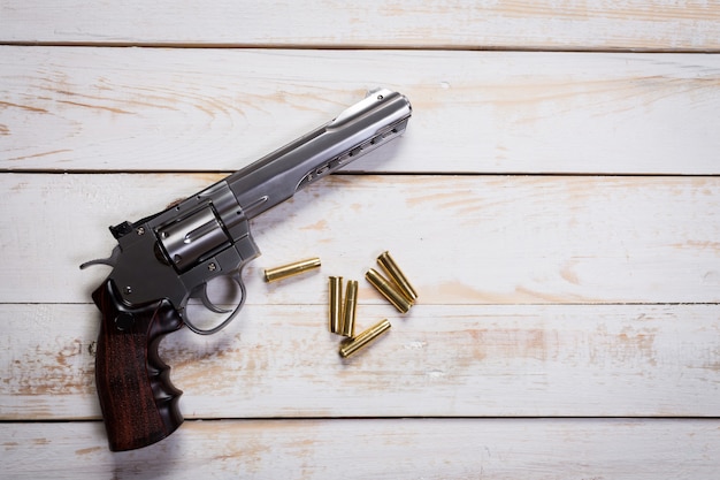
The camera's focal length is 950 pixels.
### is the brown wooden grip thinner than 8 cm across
yes

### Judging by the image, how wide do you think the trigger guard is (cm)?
3

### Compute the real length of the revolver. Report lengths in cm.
28

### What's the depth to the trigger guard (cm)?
68

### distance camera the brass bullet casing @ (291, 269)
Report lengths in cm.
69

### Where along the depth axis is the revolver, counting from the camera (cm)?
65

